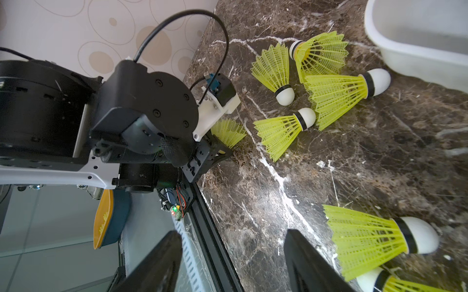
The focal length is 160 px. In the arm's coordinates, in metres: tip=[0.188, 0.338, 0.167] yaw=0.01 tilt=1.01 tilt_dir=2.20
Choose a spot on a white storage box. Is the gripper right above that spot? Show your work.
White storage box: pixel (404, 55)
Where the gripper would land: (319, 217)
Error right in the image ~ 0.100 m
Error up in the image ~ 0.124 m
Image right, in the arm's axes = (cos(yaw), sin(yaw)) = (cos(0.01), sin(0.01)) = (1.000, 0.010)
Image up, in the arm's axes = (-sin(yaw), cos(yaw)) = (-0.010, 1.000)
Move = error right * image right + error up * image up = 0.100 * (1.000, 0.010) + 0.124 * (-0.010, 1.000) = (0.099, 0.125) m
Target = tip + move = (0.188, 0.338) + (0.099, 0.125) = (0.287, 0.463) m
Length of the move = sqrt(0.099**2 + 0.125**2) = 0.159 m
Lined up (within 0.02 m)? 0.159 >= 0.02, so no
